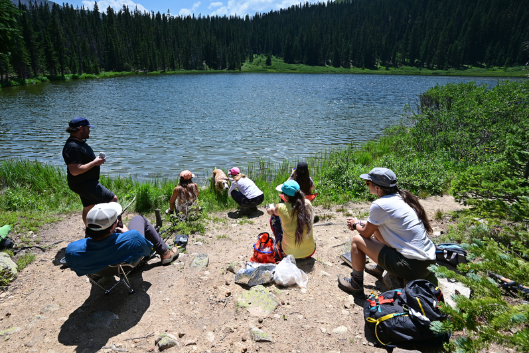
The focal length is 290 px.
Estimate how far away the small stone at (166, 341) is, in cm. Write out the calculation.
Edge pixels: (155, 344), (175, 337)
Physical span ≈ 25.5 cm
Span in pixels = √((175 - 155)² + (344 - 337)²) = 21 px
Distance = focal length · physical span / span in pixels = 290 · 25.5 / 21 = 352.1 cm
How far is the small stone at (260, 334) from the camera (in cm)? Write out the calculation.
Edge pixels: (249, 329), (272, 341)
Physical span ≈ 32.4 cm
Span in pixels = √((272 - 249)² + (341 - 329)²) = 26 px
Distance = focal length · physical span / span in pixels = 290 · 32.4 / 26 = 361.4 cm
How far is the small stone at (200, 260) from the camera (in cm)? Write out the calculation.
Edge pixels: (190, 264), (208, 264)
Physical span ≈ 33.1 cm
Span in pixels = 208 - 190 = 18 px
Distance = focal length · physical span / span in pixels = 290 · 33.1 / 18 = 533.3 cm
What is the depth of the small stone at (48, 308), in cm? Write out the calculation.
Edge pixels: (40, 310), (59, 306)
Physical span ≈ 29.9 cm
Span in pixels = √((59 - 40)² + (310 - 306)²) = 19 px
Distance = focal length · physical span / span in pixels = 290 · 29.9 / 19 = 456.4 cm
